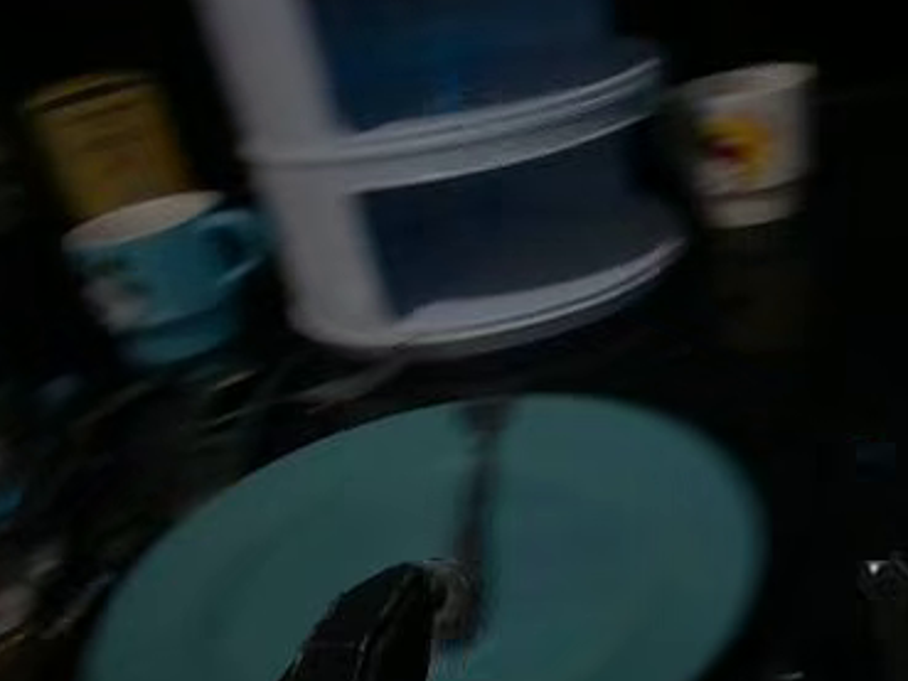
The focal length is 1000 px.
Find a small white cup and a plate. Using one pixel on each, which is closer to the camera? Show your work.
Small white cup: at (746, 121), depth ≈ 58.6 cm
Plate: at (626, 547), depth ≈ 33.8 cm
Compare the depths: 33.8 < 58.6
Closer: plate
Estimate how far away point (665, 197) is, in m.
0.64
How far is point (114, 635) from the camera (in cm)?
33.3
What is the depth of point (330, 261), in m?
0.52
